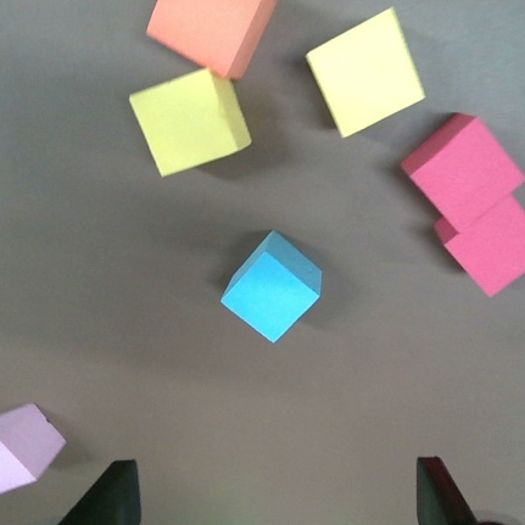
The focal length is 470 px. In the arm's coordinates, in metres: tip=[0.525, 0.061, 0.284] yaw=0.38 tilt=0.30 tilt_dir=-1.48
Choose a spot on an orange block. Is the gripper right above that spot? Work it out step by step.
Orange block: at (216, 33)
Going straight down, the gripper lands at: (321, 236)
Error right in the image ≈ -0.067 m
Error up in the image ≈ 0.157 m
Image right, in the arm's axes = (cos(yaw), sin(yaw)) = (cos(0.38), sin(0.38)) = (0.929, 0.371)
Image up, in the arm's axes = (-sin(yaw), cos(yaw)) = (-0.371, 0.929)
Move = error right · image right + error up · image up = -0.067 · (0.929, 0.371) + 0.157 · (-0.371, 0.929) = (-0.120, 0.121) m
Target = tip + move = (0.525, 0.061) + (-0.120, 0.121) = (0.405, 0.182) m
Distance to move = √((-0.120)² + 0.121²) = 0.170 m
Lined up (within 0.02 m)? 0.170 ≥ 0.02, so no
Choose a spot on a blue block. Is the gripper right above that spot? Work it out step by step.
Blue block: at (275, 285)
Going straight down, the gripper lands at: (321, 236)
Error right in the image ≈ -0.034 m
Error up in the image ≈ -0.023 m
Image right, in the arm's axes = (cos(yaw), sin(yaw)) = (cos(0.38), sin(0.38)) = (0.929, 0.371)
Image up, in the arm's axes = (-sin(yaw), cos(yaw)) = (-0.371, 0.929)
Move = error right · image right + error up · image up = -0.034 · (0.929, 0.371) + (-0.023) · (-0.371, 0.929) = (-0.023, -0.034) m
Target = tip + move = (0.525, 0.061) + (-0.023, -0.034) = (0.502, 0.027) m
Distance to move = √((-0.023)² + (-0.034)²) = 0.041 m
Lined up (within 0.02 m)? 0.041 ≥ 0.02, so no
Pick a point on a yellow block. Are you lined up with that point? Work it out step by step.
Yellow block: at (364, 72)
Going straight down, the gripper lands at: (321, 236)
Error right in the image ≈ 0.032 m
Error up in the image ≈ 0.131 m
Image right, in the arm's axes = (cos(yaw), sin(yaw)) = (cos(0.38), sin(0.38)) = (0.929, 0.371)
Image up, in the arm's axes = (-sin(yaw), cos(yaw)) = (-0.371, 0.929)
Move = error right · image right + error up · image up = 0.032 · (0.929, 0.371) + 0.131 · (-0.371, 0.929) = (-0.019, 0.134) m
Target = tip + move = (0.525, 0.061) + (-0.019, 0.134) = (0.506, 0.195) m
Distance to move = √((-0.019)² + 0.134²) = 0.135 m
Lined up (within 0.02 m)? 0.135 ≥ 0.02, so no
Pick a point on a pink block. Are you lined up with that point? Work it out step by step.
Pink block: at (12, 450)
Going straight down, the gripper lands at: (321, 236)
Error right in the image ≈ -0.317 m
Error up in the image ≈ -0.217 m
Image right, in the arm's axes = (cos(yaw), sin(yaw)) = (cos(0.38), sin(0.38)) = (0.929, 0.371)
Image up, in the arm's axes = (-sin(yaw), cos(yaw)) = (-0.371, 0.929)
Move = error right · image right + error up · image up = -0.317 · (0.929, 0.371) + (-0.217) · (-0.371, 0.929) = (-0.214, -0.319) m
Target = tip + move = (0.525, 0.061) + (-0.214, -0.319) = (0.311, -0.258) m
Distance to move = √((-0.214)² + (-0.319)²) = 0.384 m
Lined up (within 0.02 m)? 0.384 ≥ 0.02, so no
